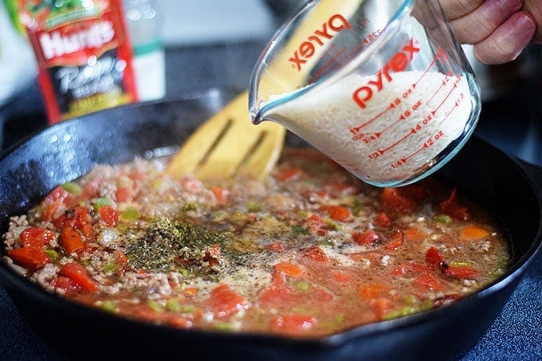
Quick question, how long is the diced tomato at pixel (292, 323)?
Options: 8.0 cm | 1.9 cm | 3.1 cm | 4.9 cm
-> 1.9 cm
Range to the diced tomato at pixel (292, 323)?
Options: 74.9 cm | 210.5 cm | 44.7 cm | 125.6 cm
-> 44.7 cm
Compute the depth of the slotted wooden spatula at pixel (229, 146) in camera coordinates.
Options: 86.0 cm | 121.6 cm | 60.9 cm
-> 60.9 cm
